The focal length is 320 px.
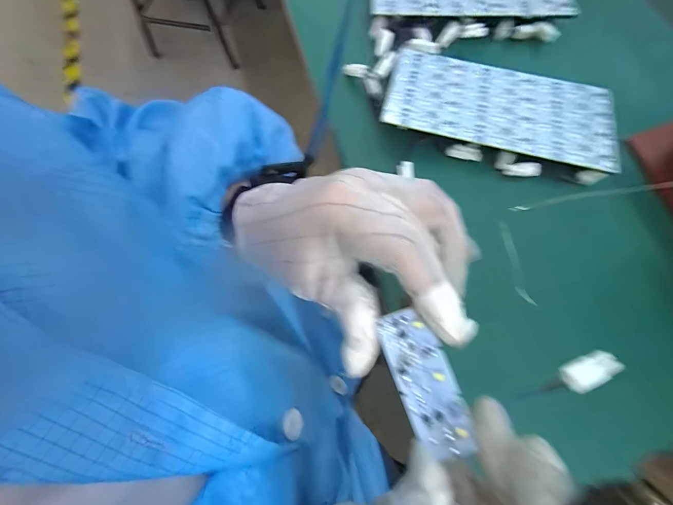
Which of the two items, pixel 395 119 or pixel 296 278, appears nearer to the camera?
pixel 296 278

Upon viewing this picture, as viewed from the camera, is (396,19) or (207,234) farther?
(396,19)

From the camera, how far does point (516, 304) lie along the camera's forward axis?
25.2 cm

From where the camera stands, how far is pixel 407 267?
0.439 feet

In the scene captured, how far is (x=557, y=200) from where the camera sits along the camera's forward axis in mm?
259

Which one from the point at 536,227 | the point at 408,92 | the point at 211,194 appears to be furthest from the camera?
the point at 408,92

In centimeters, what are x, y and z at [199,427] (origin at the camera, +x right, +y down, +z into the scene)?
(-6.5, 8.2, 15.1)

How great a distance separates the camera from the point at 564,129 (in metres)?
0.27

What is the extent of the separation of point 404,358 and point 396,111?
0.21 meters

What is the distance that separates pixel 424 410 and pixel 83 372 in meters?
0.14

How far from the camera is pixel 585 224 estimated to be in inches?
9.64

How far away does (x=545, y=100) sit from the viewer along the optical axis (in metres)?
0.29

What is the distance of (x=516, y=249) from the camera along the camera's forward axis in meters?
0.26

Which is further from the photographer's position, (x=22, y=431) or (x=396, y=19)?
(x=396, y=19)

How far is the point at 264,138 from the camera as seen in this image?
0.21 meters

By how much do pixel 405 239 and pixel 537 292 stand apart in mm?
176

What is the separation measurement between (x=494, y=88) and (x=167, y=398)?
13.32 inches

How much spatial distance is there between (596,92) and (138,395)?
0.41 m

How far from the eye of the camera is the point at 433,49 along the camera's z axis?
0.988 ft

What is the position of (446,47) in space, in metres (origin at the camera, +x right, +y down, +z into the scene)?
(0.111, -0.207, 0.323)

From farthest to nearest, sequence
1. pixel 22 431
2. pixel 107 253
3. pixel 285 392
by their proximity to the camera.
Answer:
1. pixel 285 392
2. pixel 107 253
3. pixel 22 431

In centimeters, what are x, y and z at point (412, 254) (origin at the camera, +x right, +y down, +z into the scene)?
(3.2, 0.1, 13.4)

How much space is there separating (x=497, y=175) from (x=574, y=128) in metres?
0.07
